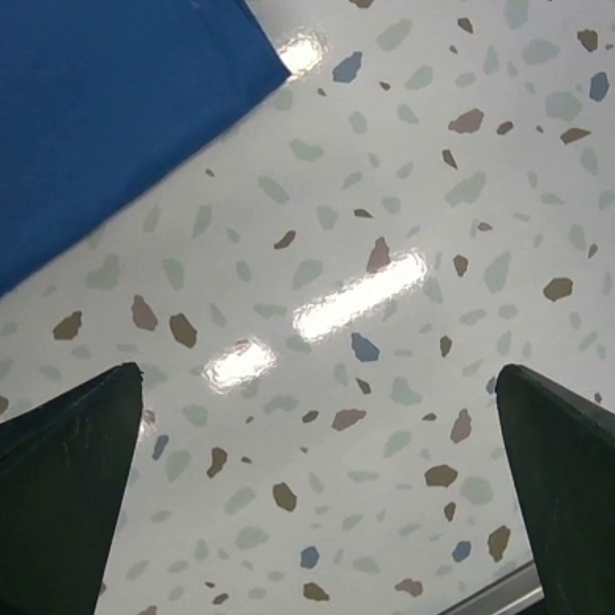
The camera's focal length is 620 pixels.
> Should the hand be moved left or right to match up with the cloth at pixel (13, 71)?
left
